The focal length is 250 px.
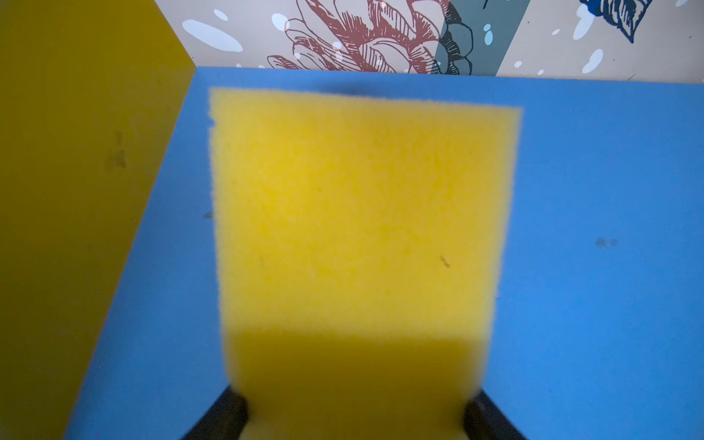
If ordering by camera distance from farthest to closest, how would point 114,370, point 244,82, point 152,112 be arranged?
point 244,82 → point 152,112 → point 114,370

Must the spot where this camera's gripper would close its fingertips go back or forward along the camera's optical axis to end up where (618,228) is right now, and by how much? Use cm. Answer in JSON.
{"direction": "forward", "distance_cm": 2.1}

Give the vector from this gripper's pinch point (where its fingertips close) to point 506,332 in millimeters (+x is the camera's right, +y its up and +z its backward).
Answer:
(65, 6, -7)

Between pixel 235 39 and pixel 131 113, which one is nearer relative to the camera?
pixel 131 113

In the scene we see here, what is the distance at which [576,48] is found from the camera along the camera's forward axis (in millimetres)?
303

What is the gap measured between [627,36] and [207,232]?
47.4cm

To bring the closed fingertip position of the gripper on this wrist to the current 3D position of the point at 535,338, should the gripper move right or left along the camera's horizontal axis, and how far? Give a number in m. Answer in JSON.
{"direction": "right", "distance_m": 0.076}

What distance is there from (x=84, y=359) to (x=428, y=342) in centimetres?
13.4

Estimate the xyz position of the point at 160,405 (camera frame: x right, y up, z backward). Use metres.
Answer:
(-0.074, -0.069, -0.096)

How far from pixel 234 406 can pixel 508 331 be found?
0.336 ft

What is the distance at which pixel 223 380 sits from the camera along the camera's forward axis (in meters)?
0.098

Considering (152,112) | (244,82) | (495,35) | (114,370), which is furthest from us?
(495,35)

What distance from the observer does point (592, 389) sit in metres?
0.094

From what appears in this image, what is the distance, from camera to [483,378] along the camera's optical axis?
3.79 inches

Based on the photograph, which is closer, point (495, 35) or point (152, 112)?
point (152, 112)

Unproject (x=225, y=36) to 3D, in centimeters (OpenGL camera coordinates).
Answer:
(-15.6, 20.6, -30.7)

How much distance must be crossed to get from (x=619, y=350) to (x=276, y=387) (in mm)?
132

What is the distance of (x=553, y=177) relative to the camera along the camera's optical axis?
4.89 inches

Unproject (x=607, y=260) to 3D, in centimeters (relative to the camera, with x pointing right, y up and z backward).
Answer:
(11.5, -1.9, -11.0)

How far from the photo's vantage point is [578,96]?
0.140 metres

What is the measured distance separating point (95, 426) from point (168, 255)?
0.206 feet

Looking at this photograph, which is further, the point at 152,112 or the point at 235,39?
the point at 235,39

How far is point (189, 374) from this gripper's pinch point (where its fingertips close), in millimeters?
65

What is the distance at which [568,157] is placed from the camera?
5.03 inches

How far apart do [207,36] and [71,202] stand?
0.999 ft

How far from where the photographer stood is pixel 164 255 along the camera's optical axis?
0.377 feet

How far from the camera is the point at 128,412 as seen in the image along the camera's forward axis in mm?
95
